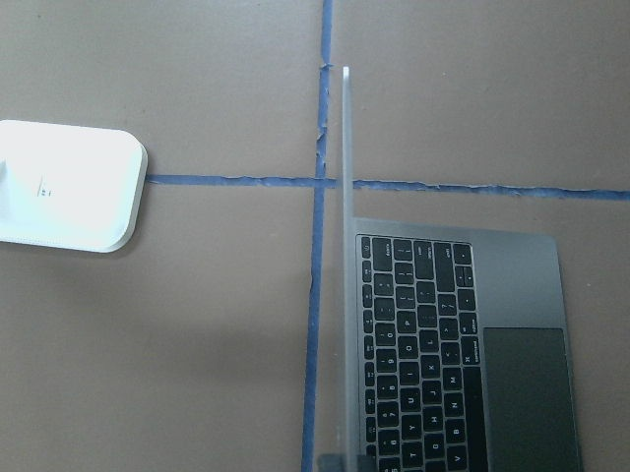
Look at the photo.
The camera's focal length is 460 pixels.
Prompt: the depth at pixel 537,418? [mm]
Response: Depth: 373 millimetres.

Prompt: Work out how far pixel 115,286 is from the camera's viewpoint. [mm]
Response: About 435 millimetres.

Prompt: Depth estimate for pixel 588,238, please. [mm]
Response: The camera is 422 millimetres from pixel 588,238.

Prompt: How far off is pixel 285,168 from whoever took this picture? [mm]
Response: Its depth is about 452 millimetres.

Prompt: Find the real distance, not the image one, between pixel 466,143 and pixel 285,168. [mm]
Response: They're about 179 millimetres apart.

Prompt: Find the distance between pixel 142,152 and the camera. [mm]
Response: 452 millimetres or so.

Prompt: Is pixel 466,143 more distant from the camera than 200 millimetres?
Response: yes

